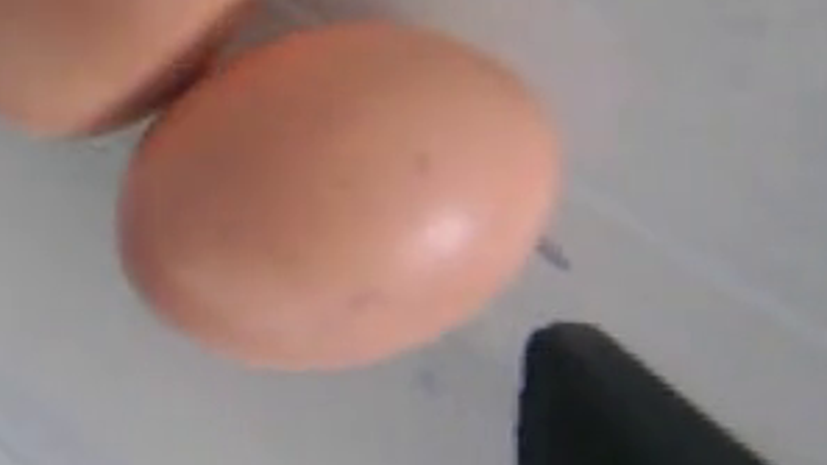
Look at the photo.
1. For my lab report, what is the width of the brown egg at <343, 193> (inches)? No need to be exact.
I'd estimate 2 in.
